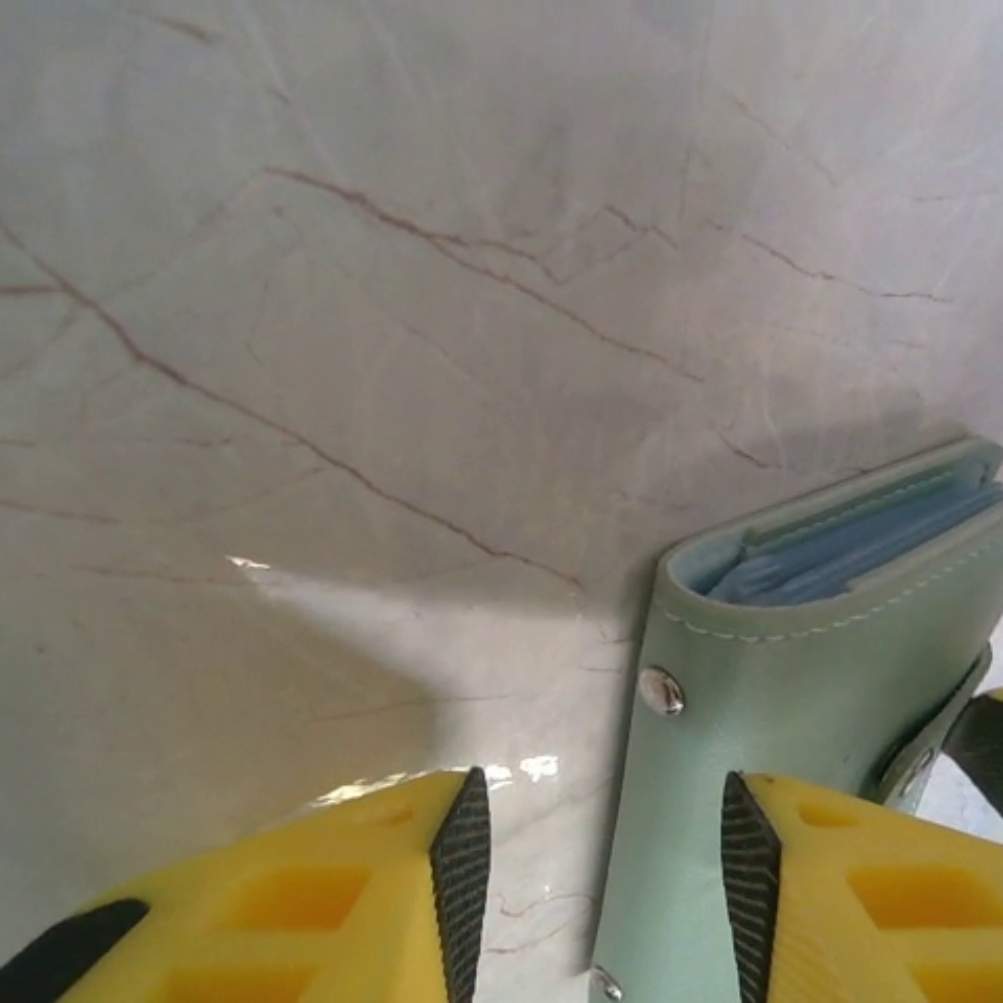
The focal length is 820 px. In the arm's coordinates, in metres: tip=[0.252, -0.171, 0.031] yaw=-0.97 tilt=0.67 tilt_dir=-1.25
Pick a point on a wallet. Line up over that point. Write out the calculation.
Wallet: at (813, 648)
Spot straight below the gripper: (528, 725)
Error right in the picture ≈ 0.028 m
Error up in the picture ≈ 0.012 m
Picture right, in the arm's axes = (cos(yaw), sin(yaw)) = (cos(-0.97), sin(-0.97)) = (0.565, -0.825)
Picture up, in the arm's axes = (-sin(yaw), cos(yaw)) = (0.825, 0.565)
Move = error right × picture right + error up × picture up = 0.028 × (0.565, -0.825) + 0.012 × (0.825, 0.565) = (0.026, -0.016) m
New position = tip + move = (0.252, -0.171) + (0.026, -0.016) = (0.278, -0.187) m
Length of the move = √(0.026² + (-0.016)²) = 0.031 m
Lined up already (within 0.02 m)? 0.031 ≥ 0.02, so no
